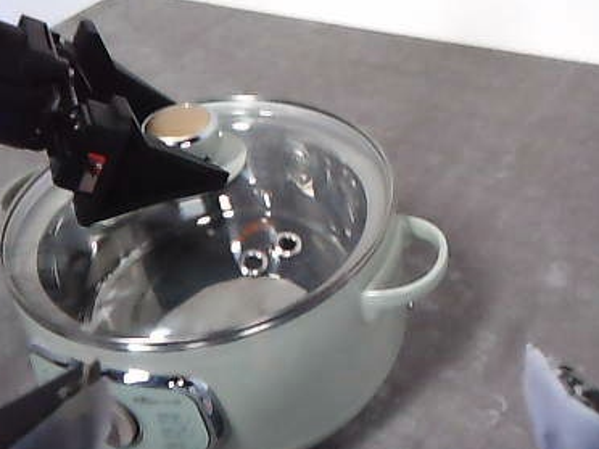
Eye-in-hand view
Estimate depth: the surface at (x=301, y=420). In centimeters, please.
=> I'd say 41.1 centimeters.
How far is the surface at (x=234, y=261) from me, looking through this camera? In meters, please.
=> 0.554 meters.
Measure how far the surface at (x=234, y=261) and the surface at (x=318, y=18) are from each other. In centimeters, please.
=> Around 50.0 centimeters, point to point.
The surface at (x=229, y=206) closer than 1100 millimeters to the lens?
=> Yes
